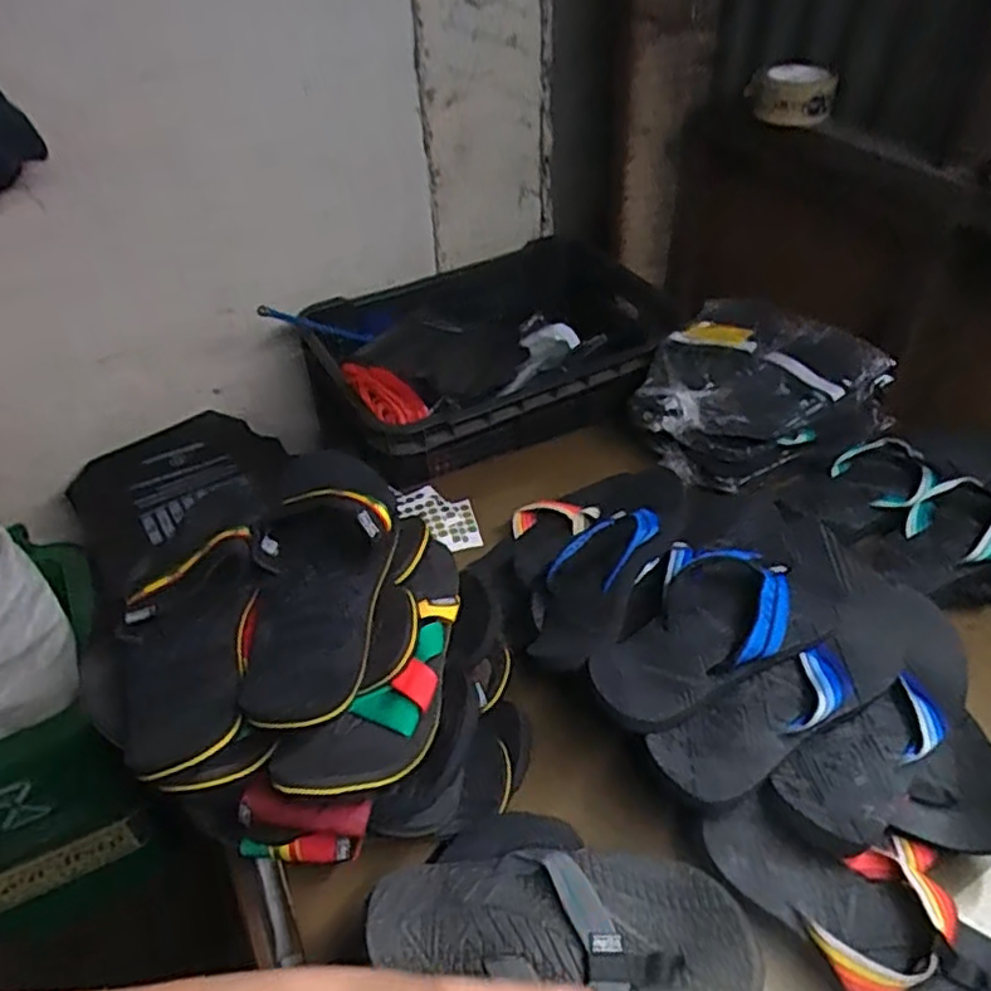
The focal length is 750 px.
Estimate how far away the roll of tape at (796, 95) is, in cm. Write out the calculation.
Edges: (744, 95), (835, 95)
Physical span ≈ 11.7 cm
Span in the image = 835 - 744 = 91 px
Distance from the camera = focal length * physical span / span in the image = 750 * 11.7 / 91 = 96.4 cm
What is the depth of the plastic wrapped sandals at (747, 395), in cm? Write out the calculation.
Edges: (631, 396), (883, 396)
Physical span ≈ 33.3 cm
Span in the image = 883 - 631 = 252 px
Distance from the camera = focal length * physical span / span in the image = 750 * 33.3 / 252 = 99.1 cm
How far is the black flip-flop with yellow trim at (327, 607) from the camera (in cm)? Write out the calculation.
Edges: (350, 455), (283, 730)
Physical span ≈ 21.7 cm
Span in the image = sqrt((350 - 283)^2 + (730 - 455)^2) = 283 px
Distance from the camera = focal length * physical span / span in the image = 750 * 21.7 / 283 = 57.5 cm
